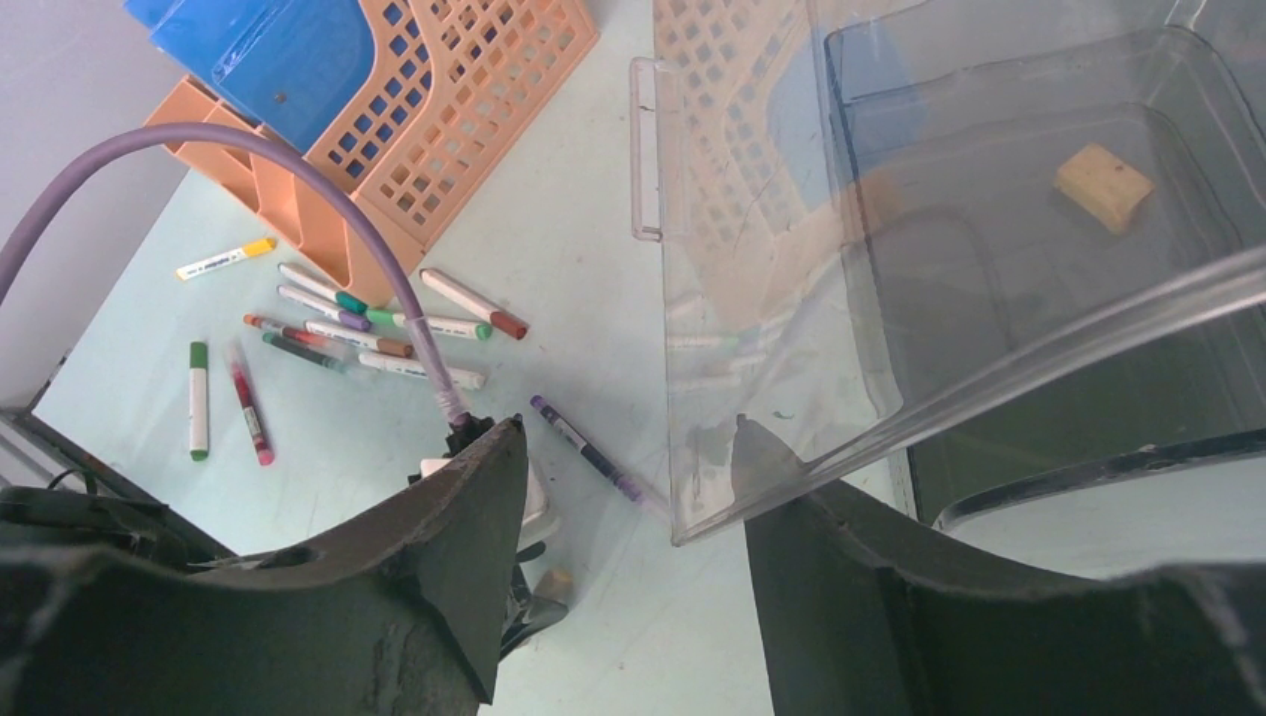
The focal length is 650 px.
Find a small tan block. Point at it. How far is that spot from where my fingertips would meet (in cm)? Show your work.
Where the fingertips would meet: at (631, 431), depth ≈ 14.9 cm
Small tan block: at (1101, 182), depth ≈ 28.8 cm
Ahead = object depth - fingertip depth = 28.8 - 14.9 = 13.9 cm
Right of the fingertips ≈ 21.1 cm
Down from the fingertips ≈ -9.6 cm
Total distance = √(ahead² + right² + down²) = √(13.9² + 21.1² + (-9.6)²) = 27.0 cm
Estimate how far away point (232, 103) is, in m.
0.489
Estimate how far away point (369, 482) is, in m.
0.501
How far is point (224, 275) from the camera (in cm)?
64.8
